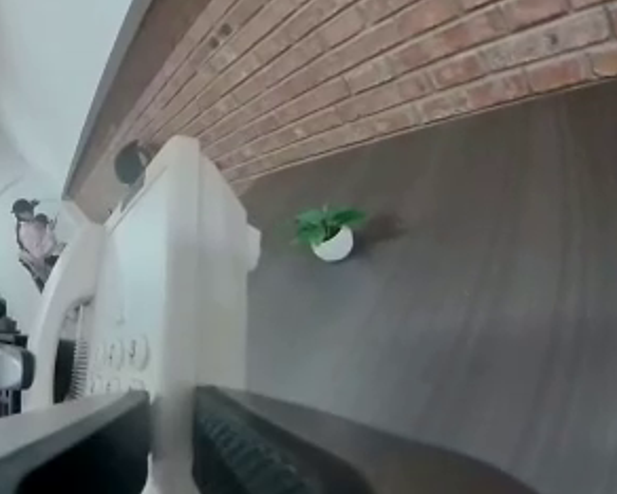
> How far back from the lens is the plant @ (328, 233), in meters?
0.491 meters
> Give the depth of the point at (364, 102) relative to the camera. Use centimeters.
75.6 centimeters
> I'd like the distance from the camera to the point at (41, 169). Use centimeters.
300.0 centimeters
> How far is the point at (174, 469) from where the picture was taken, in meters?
0.099 meters
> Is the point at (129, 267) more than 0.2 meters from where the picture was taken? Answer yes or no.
no
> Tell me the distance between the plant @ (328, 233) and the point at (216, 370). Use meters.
0.385 meters
